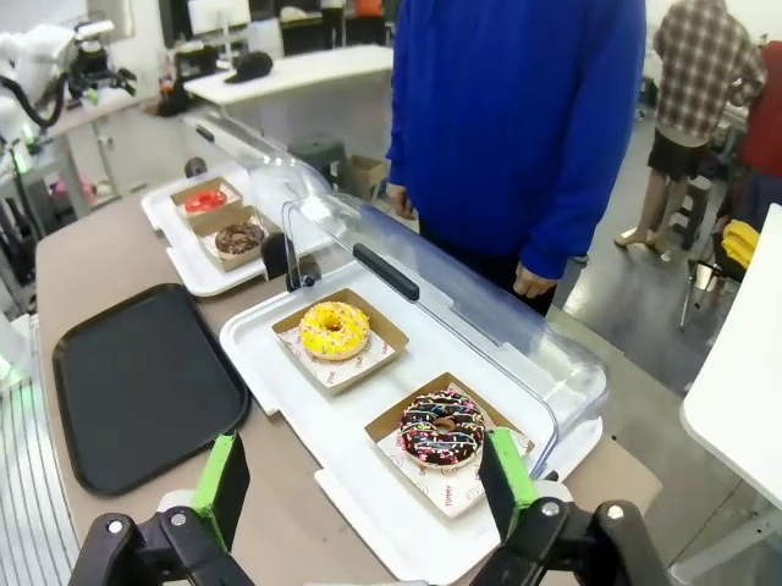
1. Which horizontal direction in the frame leads the black tray at (150, 390) to the donut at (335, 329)?
Right
2. From the camera's view, to reach the black tray at (150, 390), which way must the white plastic tray at (428, 546) travel horizontally?
Left
3. In the wrist camera's frame, what's the left/right, up/down and forward/back translation from the white plastic tray at (428, 546) to the cardboard box at (332, 375)? Use cm. Roughly is fine.
Left: 11 centimetres / up: 15 centimetres / forward: 16 centimetres
4. Versus the white plastic tray at (428, 546), is the donut closer or farther in camera depth?
Farther
5. In the image, going from the white plastic tray at (428, 546) to the black tray at (150, 390), is the direction up or down?
Up
6. Is the donut too wide for the jaws at an opening of 4 centimetres? Yes or no?
Yes
7. Which vertical direction in the frame gets the donut over to the white plastic tray at (428, 546)?
Down
